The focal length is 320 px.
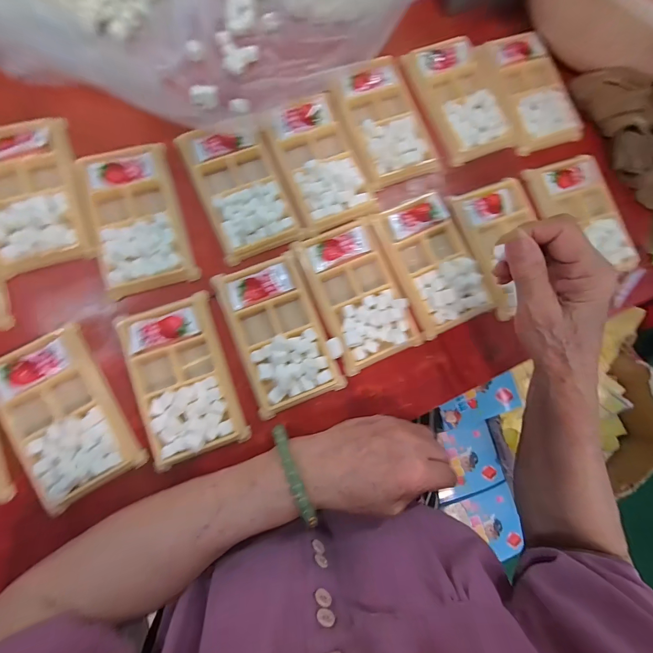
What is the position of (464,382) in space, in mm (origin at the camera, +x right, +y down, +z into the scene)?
(137, 56, 322)

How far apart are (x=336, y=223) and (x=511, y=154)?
0.705 feet

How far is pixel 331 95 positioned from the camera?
33.4 cm

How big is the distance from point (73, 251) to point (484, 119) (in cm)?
42.5

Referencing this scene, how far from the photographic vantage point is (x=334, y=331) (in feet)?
0.998

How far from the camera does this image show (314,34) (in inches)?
12.95

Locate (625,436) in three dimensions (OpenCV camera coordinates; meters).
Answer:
(0.769, 0.284, 0.836)

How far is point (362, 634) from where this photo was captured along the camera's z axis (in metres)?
0.203

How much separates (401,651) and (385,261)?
0.938 feet

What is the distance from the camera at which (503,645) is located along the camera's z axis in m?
0.190

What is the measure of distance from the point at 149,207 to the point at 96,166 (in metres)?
0.060

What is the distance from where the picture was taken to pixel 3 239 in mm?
281

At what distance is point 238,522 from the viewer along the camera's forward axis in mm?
232

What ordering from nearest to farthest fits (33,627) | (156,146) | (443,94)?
(33,627)
(156,146)
(443,94)

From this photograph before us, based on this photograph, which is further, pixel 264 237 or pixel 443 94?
pixel 443 94

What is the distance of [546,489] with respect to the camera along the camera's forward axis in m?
0.303

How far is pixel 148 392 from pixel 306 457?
148 millimetres

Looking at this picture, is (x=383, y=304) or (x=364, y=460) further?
(x=383, y=304)

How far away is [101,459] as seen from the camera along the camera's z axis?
0.871 feet

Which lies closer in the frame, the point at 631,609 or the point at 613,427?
the point at 631,609

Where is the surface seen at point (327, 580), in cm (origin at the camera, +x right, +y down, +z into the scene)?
(0.1, 19.3, 24.8)

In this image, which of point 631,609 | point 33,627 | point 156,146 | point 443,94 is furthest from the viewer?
point 443,94

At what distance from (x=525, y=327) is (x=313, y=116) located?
280mm
